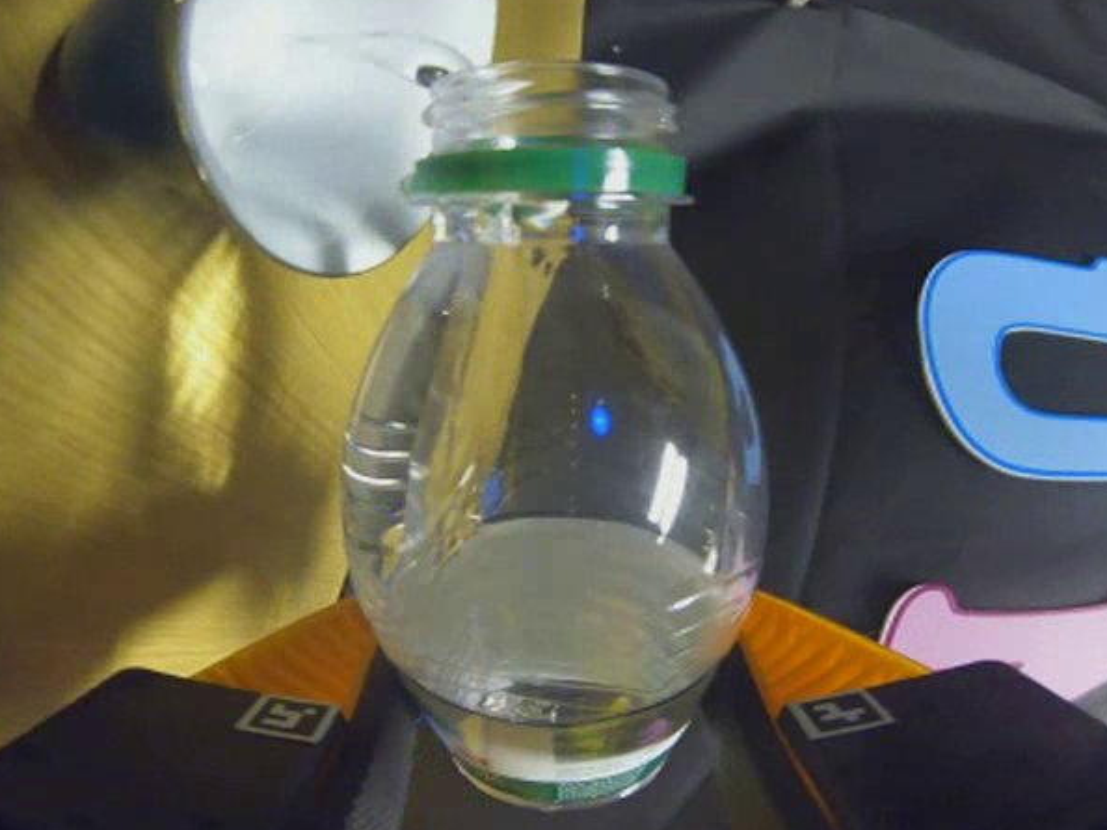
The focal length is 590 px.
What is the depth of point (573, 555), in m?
0.078
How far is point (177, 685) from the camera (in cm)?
7.0
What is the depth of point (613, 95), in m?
0.072
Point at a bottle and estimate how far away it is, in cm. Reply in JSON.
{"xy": [557, 482], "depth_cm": 7.7}
